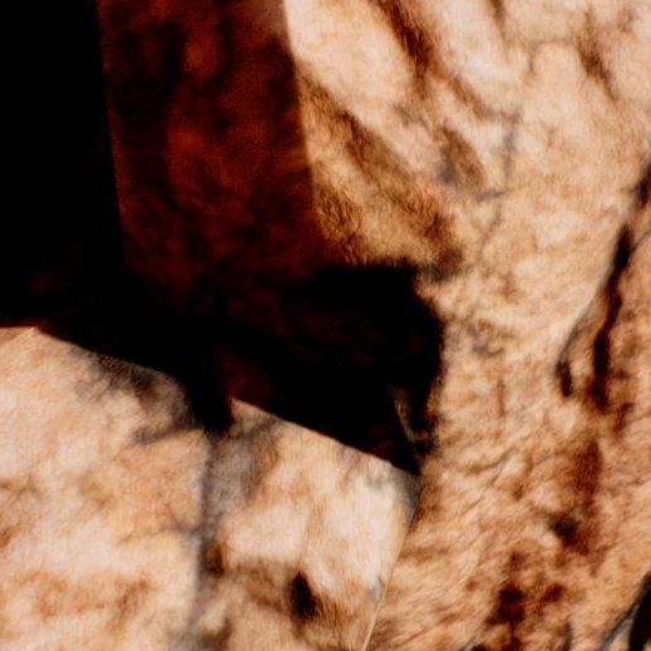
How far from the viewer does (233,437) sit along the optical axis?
2.24 m

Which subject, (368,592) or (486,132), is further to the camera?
(368,592)

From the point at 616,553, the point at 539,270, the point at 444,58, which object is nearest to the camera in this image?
the point at 444,58

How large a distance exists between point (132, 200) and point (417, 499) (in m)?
2.40

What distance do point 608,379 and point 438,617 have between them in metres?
2.50

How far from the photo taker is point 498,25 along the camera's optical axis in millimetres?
1998

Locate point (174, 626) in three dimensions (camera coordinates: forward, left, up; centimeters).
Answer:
(187, 67, -135)

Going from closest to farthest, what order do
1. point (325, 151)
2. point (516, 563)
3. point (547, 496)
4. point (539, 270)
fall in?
point (325, 151)
point (539, 270)
point (547, 496)
point (516, 563)

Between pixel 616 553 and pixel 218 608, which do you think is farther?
pixel 616 553

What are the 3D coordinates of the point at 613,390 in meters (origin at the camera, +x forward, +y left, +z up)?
(3.26, -2.42, -0.54)

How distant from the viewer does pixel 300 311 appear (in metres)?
2.11

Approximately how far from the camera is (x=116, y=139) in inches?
81.4

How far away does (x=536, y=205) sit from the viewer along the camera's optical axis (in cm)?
219

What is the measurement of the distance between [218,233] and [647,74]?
2.81 metres

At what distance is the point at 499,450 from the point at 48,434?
2.79m

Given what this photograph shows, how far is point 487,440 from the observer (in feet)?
9.08

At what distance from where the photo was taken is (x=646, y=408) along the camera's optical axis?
3.45 meters

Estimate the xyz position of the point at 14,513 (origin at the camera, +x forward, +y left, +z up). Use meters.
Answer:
(1.90, 1.40, -0.85)

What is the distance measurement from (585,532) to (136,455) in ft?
13.7

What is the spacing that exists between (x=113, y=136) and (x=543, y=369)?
2.98m

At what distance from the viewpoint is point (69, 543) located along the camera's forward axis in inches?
74.9

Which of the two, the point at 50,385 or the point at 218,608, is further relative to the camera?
the point at 50,385

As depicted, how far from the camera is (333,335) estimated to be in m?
2.13
